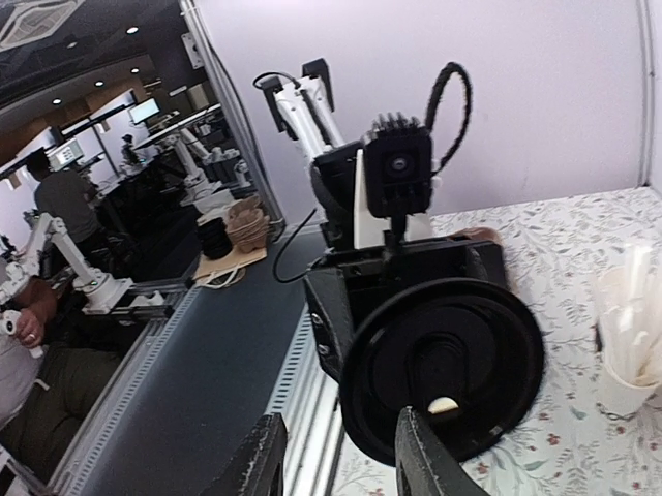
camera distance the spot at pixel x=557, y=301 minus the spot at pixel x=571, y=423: 15.9 cm
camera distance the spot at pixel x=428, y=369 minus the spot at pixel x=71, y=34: -269.1 cm
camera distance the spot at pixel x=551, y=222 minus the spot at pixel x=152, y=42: -12.5 cm
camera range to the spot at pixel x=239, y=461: 6.7 cm
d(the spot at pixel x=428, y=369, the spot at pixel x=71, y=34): 482.8 cm
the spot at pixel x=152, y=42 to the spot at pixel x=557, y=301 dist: 111.4 cm
